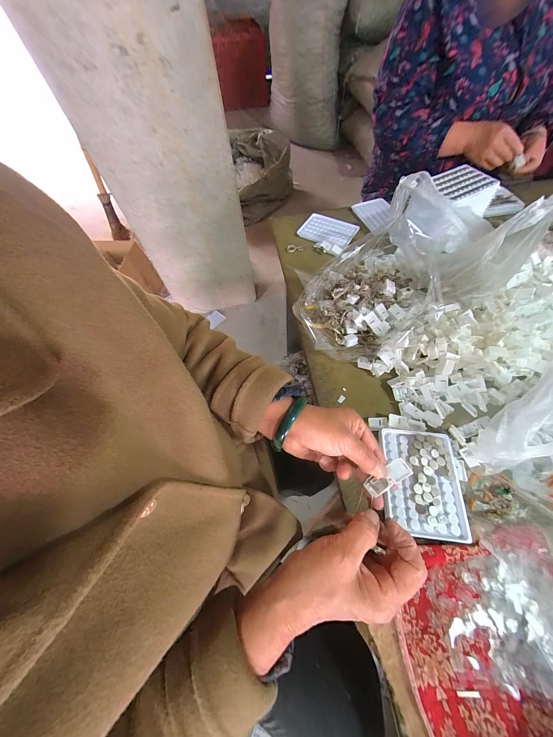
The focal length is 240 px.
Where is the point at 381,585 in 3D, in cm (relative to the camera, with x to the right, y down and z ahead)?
(8.6, 17.6, 19.6)

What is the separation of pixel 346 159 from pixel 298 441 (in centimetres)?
244.9

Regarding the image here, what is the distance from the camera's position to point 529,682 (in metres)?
0.238

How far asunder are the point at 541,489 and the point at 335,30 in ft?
7.187

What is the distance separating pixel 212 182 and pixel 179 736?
1.135 m

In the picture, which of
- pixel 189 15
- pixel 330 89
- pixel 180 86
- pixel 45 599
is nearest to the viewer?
pixel 45 599

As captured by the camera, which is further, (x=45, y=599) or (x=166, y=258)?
(x=166, y=258)

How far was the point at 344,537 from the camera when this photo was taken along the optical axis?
8.18 inches

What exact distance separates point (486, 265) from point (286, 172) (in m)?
1.861

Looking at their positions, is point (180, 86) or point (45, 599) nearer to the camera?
point (45, 599)

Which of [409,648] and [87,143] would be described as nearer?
[409,648]

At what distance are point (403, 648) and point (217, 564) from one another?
0.734ft

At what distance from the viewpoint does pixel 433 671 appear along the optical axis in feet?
0.798

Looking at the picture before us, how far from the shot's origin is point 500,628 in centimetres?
25.4

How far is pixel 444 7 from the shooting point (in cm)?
56.2

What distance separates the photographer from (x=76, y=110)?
24.52 inches

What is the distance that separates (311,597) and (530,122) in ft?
3.987

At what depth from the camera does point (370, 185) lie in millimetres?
901

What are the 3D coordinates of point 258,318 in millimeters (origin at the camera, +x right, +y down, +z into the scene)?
(-104, -289, 1384)

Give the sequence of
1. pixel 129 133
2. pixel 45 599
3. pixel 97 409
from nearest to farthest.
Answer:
pixel 45 599
pixel 97 409
pixel 129 133

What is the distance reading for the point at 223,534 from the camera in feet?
0.715

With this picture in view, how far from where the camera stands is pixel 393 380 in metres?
0.406

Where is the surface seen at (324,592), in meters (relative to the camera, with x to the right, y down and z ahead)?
(0.038, 0.178, 0.191)
